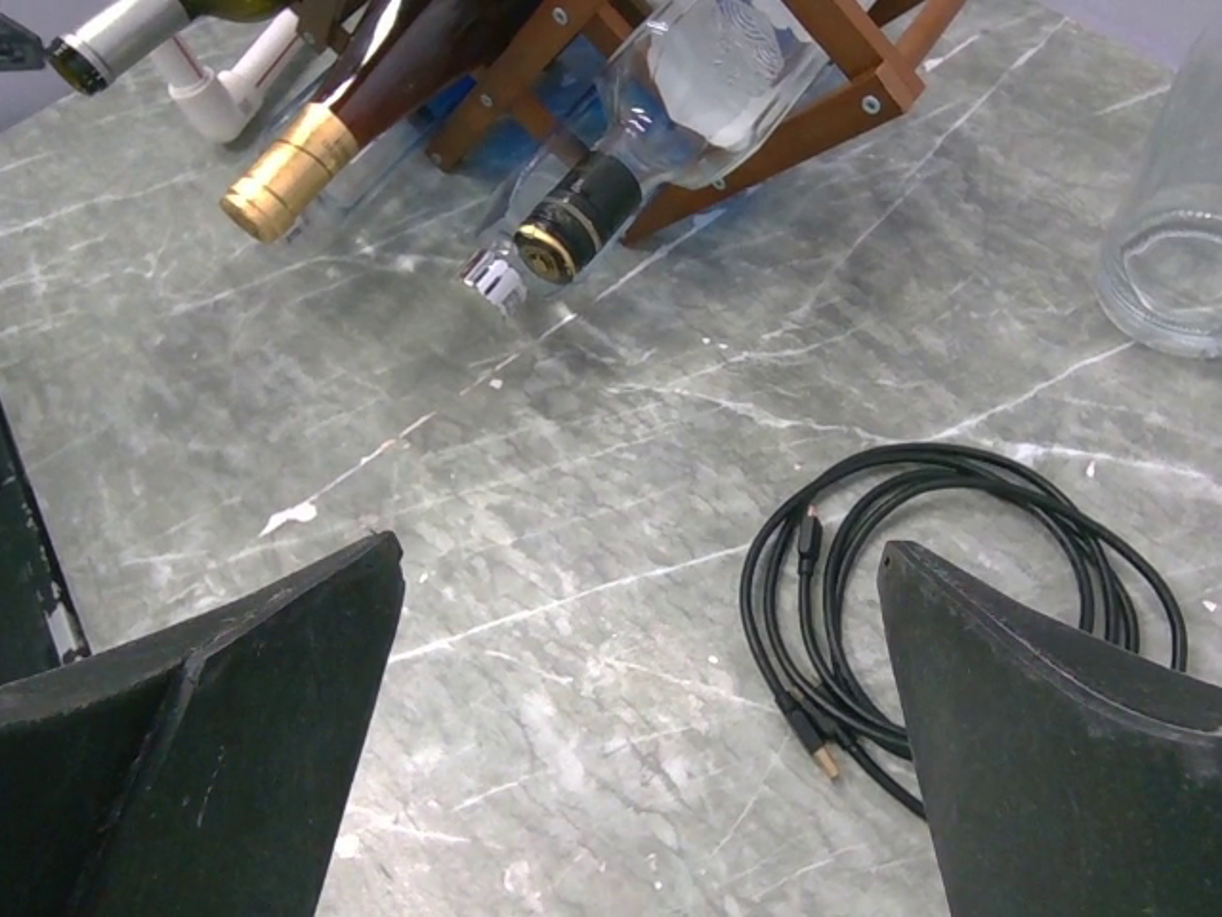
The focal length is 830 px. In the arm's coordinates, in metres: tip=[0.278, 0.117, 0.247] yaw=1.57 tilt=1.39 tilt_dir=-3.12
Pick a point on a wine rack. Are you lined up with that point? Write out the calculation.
Wine rack: at (881, 62)
Where the gripper would land if it went straight down: (738, 772)
Gap right in the picture ≈ 0.076 m
Gap up in the picture ≈ 0.224 m
Picture right, in the arm's axes = (cos(yaw), sin(yaw)) = (cos(1.57), sin(1.57)) = (0.001, 1.000)
Picture up, in the arm's axes = (-sin(yaw), cos(yaw)) = (-1.000, 0.001)
Move = gap right · picture right + gap up · picture up = 0.076 · (0.001, 1.000) + 0.224 · (-1.000, 0.001) = (-0.224, 0.076) m
New position = tip + move = (0.278, 0.117) + (-0.224, 0.076) = (0.054, 0.193) m
Length of the move = √((-0.224)² + 0.076²) = 0.237 m
Lined up (within 0.02 m)? 0.237 ≥ 0.02, so no
